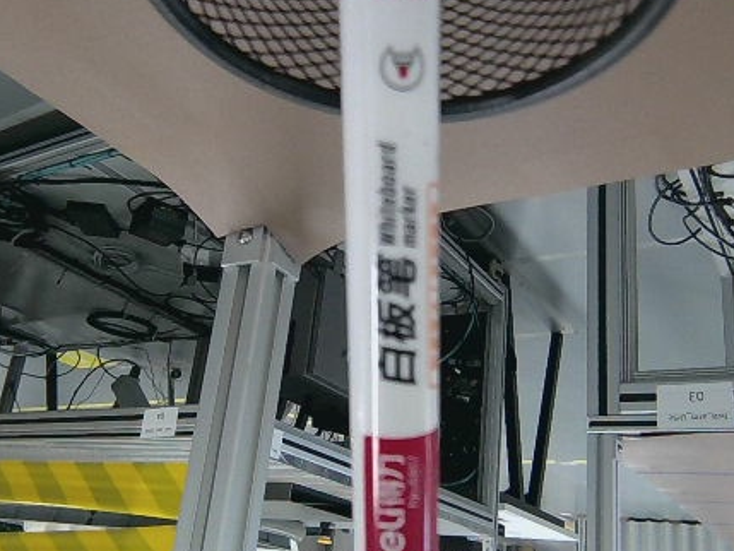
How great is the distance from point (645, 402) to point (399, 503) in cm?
86.5

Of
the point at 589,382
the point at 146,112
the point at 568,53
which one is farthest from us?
the point at 589,382

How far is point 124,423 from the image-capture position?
138.5 centimetres

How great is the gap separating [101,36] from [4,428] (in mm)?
1445

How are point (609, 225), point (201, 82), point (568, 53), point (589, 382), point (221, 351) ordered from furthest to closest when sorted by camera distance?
point (609, 225), point (589, 382), point (221, 351), point (201, 82), point (568, 53)

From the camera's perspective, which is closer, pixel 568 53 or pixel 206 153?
pixel 568 53

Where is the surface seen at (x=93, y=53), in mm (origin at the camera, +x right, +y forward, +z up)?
(-115, 335, 93)

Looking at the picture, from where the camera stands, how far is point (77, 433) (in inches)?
56.16

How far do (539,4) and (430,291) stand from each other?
0.237 ft

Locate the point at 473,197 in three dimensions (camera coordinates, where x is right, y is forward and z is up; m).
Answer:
(0.055, 0.415, 0.040)

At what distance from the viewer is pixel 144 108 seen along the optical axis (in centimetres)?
37.3

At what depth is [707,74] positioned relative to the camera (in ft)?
1.006

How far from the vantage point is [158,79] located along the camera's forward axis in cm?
34.8

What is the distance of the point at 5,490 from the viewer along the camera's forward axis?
1537 millimetres

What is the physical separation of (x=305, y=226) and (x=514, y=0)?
31.2 centimetres

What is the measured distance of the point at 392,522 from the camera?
12.3cm

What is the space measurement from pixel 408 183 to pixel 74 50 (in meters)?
0.266

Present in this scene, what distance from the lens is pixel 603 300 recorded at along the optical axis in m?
1.006

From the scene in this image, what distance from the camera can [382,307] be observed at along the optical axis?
0.118 meters

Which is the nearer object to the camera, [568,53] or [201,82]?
[568,53]

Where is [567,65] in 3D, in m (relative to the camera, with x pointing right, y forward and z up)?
(0.038, 0.156, 0.040)

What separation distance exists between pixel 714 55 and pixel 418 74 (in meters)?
0.224
